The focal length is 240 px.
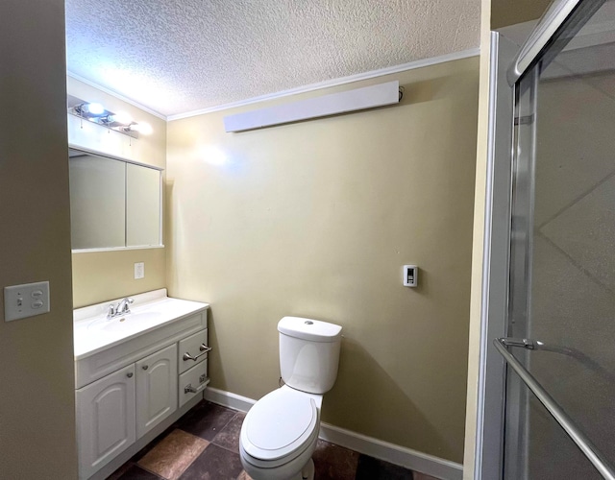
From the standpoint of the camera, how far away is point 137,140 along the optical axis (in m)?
1.88

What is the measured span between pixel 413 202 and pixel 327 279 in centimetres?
71

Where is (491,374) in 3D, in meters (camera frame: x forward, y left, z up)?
(0.79, -0.59, -0.43)

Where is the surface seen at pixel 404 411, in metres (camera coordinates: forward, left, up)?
(1.45, -0.57, -1.01)

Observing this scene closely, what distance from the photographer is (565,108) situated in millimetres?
683

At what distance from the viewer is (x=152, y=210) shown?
196 cm

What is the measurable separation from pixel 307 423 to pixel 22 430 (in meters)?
1.04

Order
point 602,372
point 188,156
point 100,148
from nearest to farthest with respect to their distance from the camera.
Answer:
point 602,372, point 100,148, point 188,156

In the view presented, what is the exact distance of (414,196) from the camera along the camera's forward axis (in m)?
1.40

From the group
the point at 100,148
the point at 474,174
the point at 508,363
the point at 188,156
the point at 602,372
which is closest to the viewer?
the point at 602,372

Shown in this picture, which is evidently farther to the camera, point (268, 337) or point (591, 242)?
point (268, 337)

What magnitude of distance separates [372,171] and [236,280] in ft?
4.05

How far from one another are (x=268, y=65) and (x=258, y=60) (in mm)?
68

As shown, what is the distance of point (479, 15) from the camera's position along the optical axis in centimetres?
107

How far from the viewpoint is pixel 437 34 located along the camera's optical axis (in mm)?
1182

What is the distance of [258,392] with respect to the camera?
71.4 inches

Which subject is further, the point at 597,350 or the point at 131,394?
the point at 131,394

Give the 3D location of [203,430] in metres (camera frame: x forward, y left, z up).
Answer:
(1.68, 0.71, -1.31)

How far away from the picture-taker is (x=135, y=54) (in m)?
1.34

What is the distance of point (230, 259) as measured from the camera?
73.5 inches

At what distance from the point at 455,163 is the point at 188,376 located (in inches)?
87.6

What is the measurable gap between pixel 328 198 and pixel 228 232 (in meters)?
0.82

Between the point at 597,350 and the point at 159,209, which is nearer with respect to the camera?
the point at 597,350
